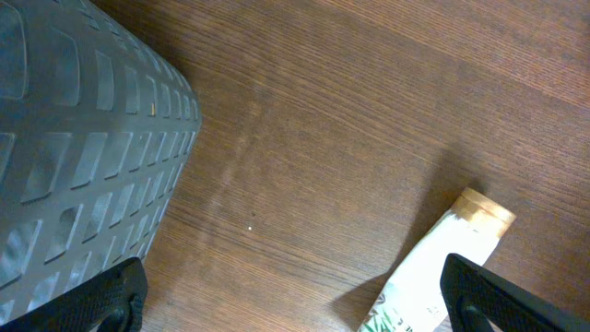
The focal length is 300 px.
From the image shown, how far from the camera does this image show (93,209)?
14.7 cm

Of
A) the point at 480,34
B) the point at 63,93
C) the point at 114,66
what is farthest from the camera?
the point at 480,34

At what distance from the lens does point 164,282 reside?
1.093 feet

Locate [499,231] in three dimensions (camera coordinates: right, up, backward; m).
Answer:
(0.181, -0.059, -0.265)

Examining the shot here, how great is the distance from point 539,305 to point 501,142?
28.3 centimetres

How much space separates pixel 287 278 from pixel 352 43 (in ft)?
0.835

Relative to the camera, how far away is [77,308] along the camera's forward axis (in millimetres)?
66

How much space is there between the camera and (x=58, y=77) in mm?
101

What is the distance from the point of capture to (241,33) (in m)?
0.301

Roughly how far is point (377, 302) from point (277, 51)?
0.917 ft

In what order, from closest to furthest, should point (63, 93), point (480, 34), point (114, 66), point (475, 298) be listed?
point (475, 298) < point (63, 93) < point (114, 66) < point (480, 34)

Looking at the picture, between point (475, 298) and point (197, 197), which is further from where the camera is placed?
point (197, 197)

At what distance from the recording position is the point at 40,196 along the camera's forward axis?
10.8 cm

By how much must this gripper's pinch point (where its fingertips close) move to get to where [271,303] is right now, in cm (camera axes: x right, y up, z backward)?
(-2.7, -11.8, -23.4)

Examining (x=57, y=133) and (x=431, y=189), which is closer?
(x=57, y=133)

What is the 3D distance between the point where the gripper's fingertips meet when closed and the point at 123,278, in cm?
4.9

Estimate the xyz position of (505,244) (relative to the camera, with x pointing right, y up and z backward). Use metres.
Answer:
(0.219, -0.082, -0.310)

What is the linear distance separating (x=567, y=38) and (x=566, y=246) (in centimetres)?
20.8

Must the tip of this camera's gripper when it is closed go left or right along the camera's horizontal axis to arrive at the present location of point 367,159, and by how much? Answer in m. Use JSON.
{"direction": "right", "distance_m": 0.074}

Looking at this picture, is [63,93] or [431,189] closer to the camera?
[63,93]

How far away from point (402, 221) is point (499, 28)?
21.2 centimetres

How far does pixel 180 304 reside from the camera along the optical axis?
13.20 inches

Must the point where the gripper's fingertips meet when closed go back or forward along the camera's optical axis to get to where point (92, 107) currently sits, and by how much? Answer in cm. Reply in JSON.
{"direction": "forward", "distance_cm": 2.4}

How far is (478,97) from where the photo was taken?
11.64 inches

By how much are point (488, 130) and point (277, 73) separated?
0.219m

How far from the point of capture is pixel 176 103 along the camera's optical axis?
21.2cm

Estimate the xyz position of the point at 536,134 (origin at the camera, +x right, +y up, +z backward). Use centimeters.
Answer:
(24.1, 3.2, -29.7)
